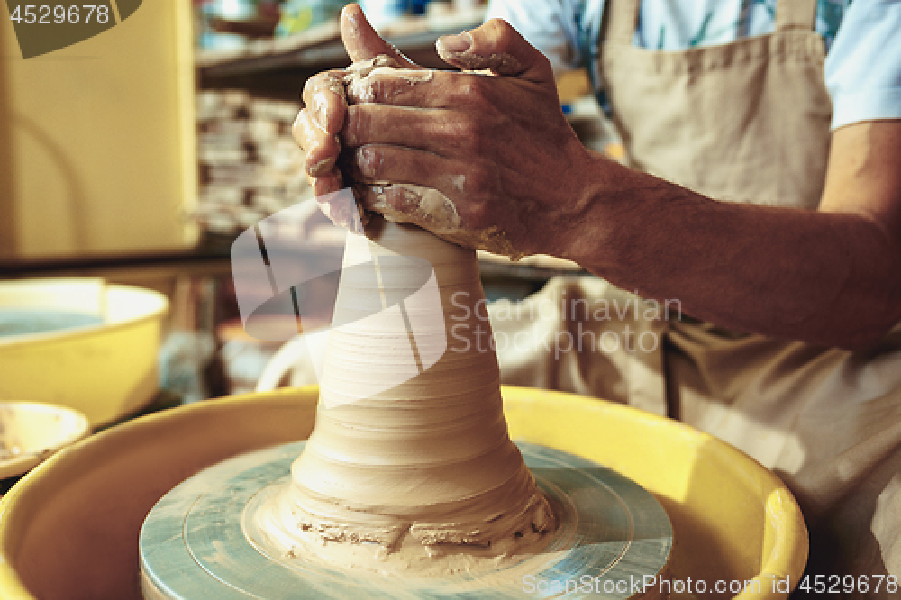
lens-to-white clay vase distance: 0.652 m
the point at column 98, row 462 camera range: 0.743 m
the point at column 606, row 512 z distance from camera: 0.717 m
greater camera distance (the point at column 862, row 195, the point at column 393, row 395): the point at column 862, row 195
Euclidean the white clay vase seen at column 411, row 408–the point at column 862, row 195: 0.475 m
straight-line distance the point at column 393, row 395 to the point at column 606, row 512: 0.193 m
